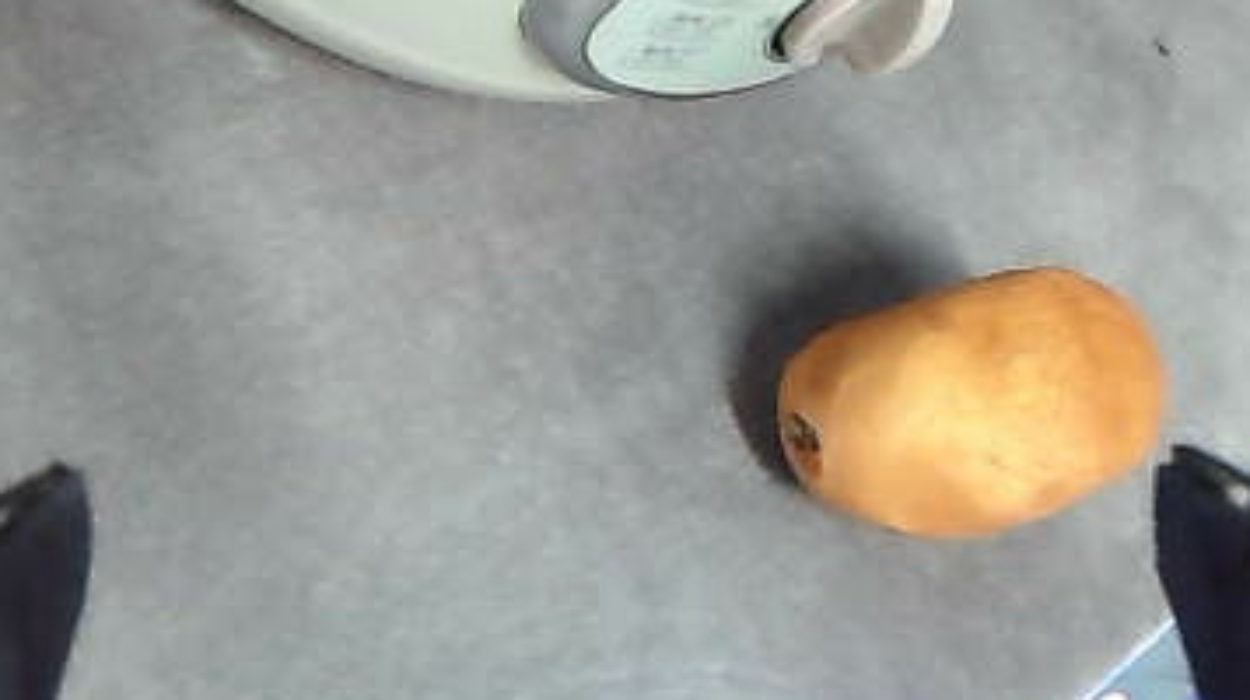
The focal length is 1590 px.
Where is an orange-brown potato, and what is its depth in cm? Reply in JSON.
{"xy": [961, 411], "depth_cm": 33.6}
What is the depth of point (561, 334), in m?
0.347
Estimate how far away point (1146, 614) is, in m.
0.409
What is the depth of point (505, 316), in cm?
34.1
